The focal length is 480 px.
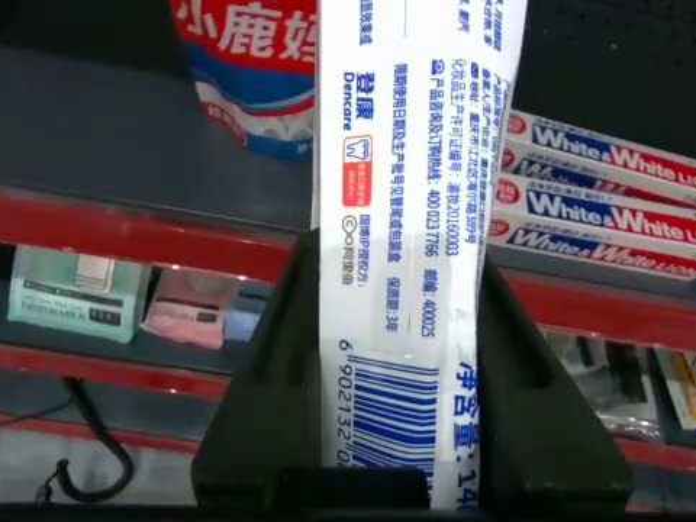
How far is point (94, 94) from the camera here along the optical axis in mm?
380

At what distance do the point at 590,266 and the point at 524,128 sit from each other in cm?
11.7

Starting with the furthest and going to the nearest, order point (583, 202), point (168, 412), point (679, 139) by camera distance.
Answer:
point (168, 412) > point (679, 139) > point (583, 202)

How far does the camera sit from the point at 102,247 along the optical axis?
344 millimetres

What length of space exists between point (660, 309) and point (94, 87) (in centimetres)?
47.6

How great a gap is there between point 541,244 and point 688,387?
0.62 metres

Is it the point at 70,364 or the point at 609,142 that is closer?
the point at 609,142

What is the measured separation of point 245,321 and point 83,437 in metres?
0.62

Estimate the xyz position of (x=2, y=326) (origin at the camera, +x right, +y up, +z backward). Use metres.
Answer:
(-0.501, -0.095, -0.680)

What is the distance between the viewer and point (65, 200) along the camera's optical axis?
0.32m

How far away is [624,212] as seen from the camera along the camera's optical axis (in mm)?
344

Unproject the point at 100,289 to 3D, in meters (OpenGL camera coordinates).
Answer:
(-0.353, -0.040, -0.672)

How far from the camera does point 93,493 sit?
1020 millimetres

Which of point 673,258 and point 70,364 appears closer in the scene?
point 673,258

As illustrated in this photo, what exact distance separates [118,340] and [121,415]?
43.8 centimetres

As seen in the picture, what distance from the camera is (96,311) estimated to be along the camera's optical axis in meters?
0.68

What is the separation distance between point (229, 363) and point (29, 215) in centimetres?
42.5

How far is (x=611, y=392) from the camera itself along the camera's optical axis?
0.73 meters

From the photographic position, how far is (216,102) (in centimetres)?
36.5

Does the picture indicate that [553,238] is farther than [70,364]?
No

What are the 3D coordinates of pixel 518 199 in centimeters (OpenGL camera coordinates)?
(11.7, 4.3, -33.4)

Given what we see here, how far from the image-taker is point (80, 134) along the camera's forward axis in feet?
1.17

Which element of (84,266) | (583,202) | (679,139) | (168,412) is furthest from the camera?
(168,412)
